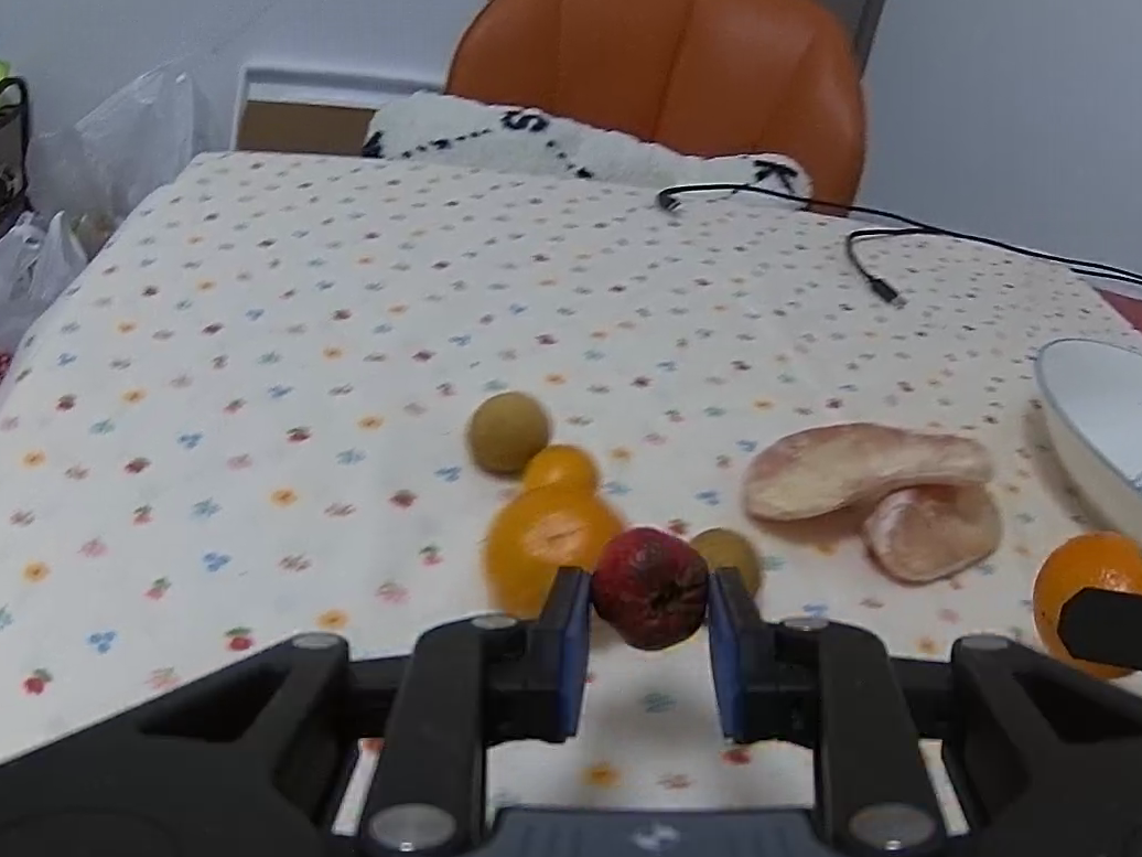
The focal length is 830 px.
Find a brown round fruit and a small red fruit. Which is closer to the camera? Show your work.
Brown round fruit: at (508, 432), depth ≈ 26.3 cm
Small red fruit: at (650, 589), depth ≈ 14.9 cm
Depths: 14.9 < 26.3
Answer: small red fruit
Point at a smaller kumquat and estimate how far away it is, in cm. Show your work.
Pixel: (561, 471)
Endpoints: (525, 465), (598, 469)
Apparent size = √((598 − 525)² + (469 − 465)²) = 73 px
True size ≈ 2.2 cm
Depth = focal length × true size ÷ apparent size = 830 × 2.2 ÷ 73 = 25.0 cm
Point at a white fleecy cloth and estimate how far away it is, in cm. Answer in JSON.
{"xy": [552, 147], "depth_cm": 82.0}
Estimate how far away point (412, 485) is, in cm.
25.3
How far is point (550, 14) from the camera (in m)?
0.871
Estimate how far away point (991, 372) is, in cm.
44.8
